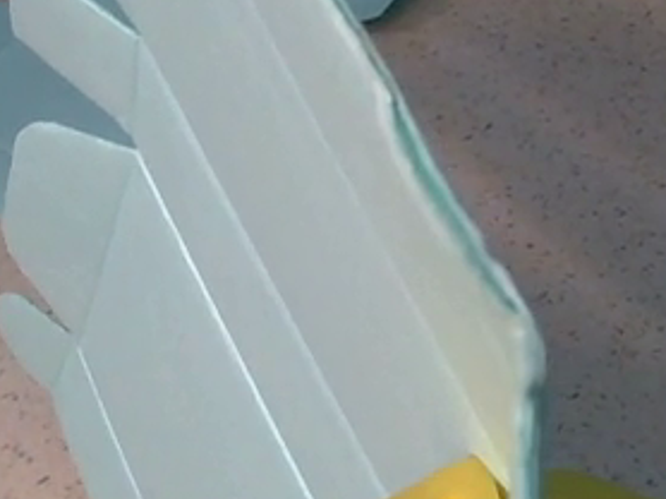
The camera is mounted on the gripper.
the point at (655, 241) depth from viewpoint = 0.393 meters
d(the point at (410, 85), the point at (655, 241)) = 0.165 meters
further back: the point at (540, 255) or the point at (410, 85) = the point at (410, 85)
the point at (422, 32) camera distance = 0.521 meters
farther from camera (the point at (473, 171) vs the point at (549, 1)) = the point at (549, 1)
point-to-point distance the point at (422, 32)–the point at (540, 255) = 0.176 meters
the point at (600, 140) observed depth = 0.437 meters
